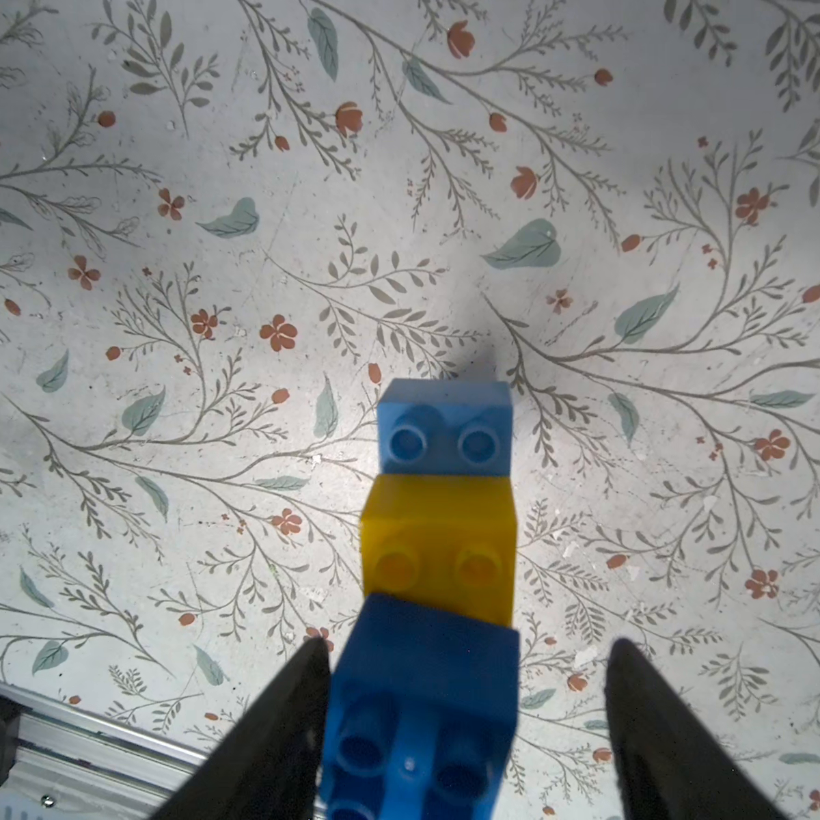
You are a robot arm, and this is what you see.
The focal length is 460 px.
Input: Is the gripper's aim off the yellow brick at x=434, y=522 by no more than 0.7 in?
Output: no
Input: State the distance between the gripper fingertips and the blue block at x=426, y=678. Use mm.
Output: about 20 mm
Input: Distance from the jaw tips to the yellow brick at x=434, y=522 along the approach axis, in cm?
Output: about 0.8 cm
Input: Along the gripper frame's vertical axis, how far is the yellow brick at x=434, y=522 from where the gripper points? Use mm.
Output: up by 28 mm
